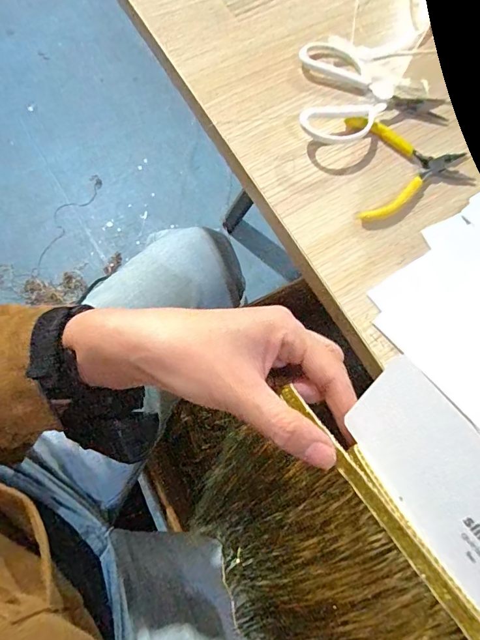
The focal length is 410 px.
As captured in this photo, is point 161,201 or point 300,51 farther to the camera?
point 161,201

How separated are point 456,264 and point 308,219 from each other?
4.90 inches

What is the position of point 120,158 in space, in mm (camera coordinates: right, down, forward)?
(-348, -472, 1200)

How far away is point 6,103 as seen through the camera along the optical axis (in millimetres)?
1259

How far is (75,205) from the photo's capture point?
3.774ft

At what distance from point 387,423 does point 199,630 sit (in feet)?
1.076

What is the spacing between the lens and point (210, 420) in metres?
0.530

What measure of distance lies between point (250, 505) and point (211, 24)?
52.0cm

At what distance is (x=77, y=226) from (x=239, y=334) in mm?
1031

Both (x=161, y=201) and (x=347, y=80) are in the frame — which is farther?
(x=161, y=201)

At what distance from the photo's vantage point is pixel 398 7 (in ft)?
1.359

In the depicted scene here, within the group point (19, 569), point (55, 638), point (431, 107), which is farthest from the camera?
point (431, 107)

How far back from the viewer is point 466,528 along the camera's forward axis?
0.176 m

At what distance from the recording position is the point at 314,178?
0.353 m

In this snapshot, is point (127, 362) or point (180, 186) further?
point (180, 186)

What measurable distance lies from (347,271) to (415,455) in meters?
0.168

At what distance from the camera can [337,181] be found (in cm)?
35.3

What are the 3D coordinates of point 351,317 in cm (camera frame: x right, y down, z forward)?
(8.6, -0.2, 31.5)

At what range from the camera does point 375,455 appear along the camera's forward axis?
0.694 feet

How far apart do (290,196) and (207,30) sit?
194 mm

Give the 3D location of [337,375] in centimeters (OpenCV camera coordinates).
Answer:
(5.6, 3.2, 23.5)

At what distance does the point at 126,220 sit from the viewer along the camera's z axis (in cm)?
114.3

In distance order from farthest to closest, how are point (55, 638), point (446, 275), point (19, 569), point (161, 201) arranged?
1. point (161, 201)
2. point (446, 275)
3. point (19, 569)
4. point (55, 638)
